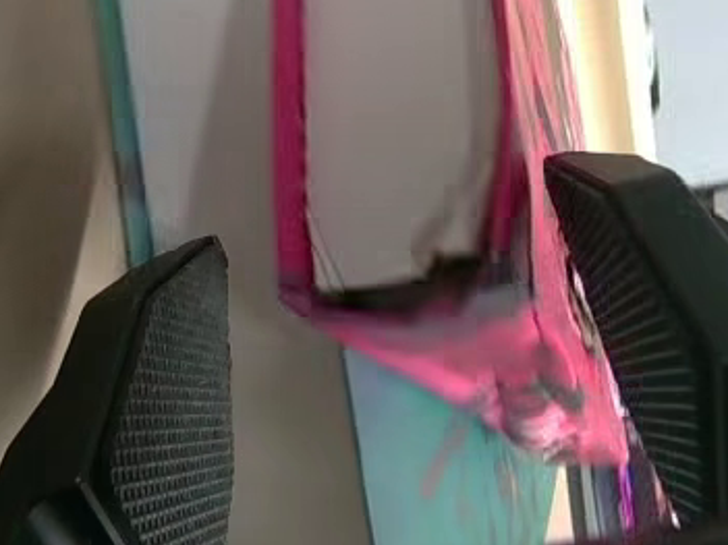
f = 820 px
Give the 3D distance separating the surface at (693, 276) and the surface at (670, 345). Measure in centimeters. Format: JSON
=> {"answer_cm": 0.6}
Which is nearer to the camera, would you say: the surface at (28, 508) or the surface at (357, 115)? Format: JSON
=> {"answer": "surface at (28, 508)"}
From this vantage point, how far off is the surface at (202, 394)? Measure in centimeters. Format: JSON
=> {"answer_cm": 9.5}
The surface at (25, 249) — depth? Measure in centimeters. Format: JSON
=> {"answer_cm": 10.7}
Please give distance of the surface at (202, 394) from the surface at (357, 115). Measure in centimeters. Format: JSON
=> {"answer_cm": 3.9}
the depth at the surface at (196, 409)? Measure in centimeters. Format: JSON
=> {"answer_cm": 9.1}
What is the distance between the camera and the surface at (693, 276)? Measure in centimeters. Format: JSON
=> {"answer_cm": 7.2}
